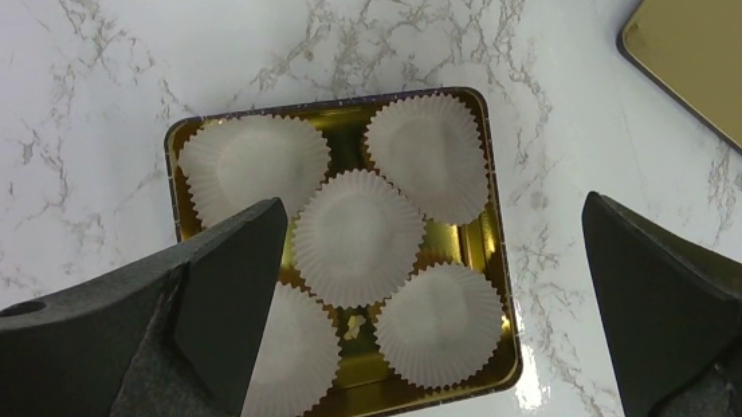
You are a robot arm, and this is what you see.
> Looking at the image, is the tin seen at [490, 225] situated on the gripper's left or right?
right
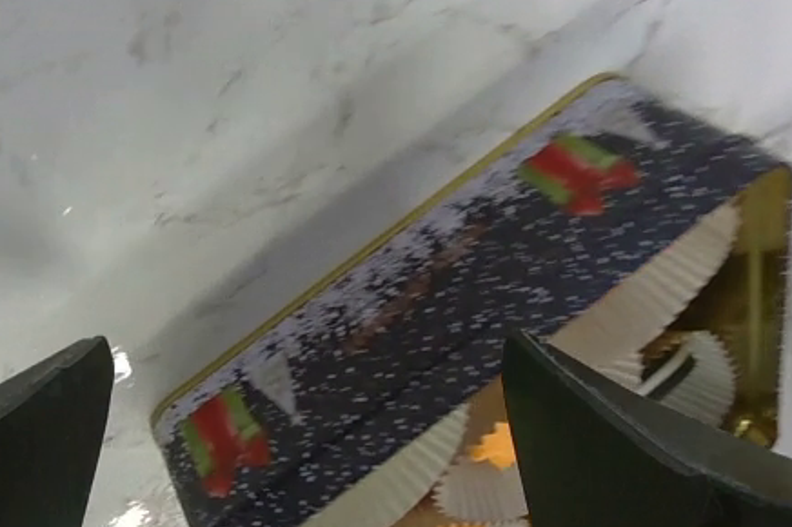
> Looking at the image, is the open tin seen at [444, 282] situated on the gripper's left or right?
right
